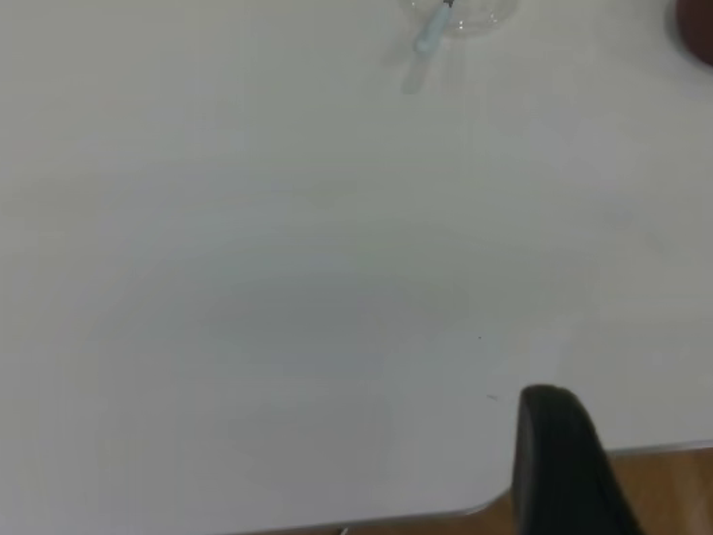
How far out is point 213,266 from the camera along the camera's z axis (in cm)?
51.3

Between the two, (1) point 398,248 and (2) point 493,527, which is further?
(2) point 493,527

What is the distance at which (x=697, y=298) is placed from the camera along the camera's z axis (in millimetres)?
512

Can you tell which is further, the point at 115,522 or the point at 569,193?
the point at 569,193

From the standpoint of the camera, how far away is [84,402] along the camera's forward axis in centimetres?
47.6

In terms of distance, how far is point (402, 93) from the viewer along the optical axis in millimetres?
571

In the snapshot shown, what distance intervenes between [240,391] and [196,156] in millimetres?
163

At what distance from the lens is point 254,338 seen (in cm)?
49.4

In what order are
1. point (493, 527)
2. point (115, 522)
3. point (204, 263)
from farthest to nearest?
point (493, 527) > point (204, 263) > point (115, 522)

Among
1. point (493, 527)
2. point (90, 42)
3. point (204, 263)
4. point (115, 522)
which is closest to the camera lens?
point (115, 522)

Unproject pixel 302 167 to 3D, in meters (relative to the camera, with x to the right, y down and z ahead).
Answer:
(-0.036, -0.066, 0.544)

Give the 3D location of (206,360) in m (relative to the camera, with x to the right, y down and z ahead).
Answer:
(-0.088, 0.055, 0.488)

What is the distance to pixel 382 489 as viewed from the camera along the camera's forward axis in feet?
1.507

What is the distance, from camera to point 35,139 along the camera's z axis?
54.7 centimetres

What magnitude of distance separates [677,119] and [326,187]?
0.807 feet

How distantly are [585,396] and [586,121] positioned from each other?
7.66 inches

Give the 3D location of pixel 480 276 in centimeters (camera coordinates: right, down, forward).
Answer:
(7.7, 0.6, 51.4)

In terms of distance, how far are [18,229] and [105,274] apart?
0.212 feet

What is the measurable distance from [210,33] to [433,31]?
0.521 ft

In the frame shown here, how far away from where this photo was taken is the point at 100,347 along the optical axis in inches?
19.27

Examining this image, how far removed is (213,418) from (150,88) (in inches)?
9.29

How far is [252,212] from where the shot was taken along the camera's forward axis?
1.736 ft
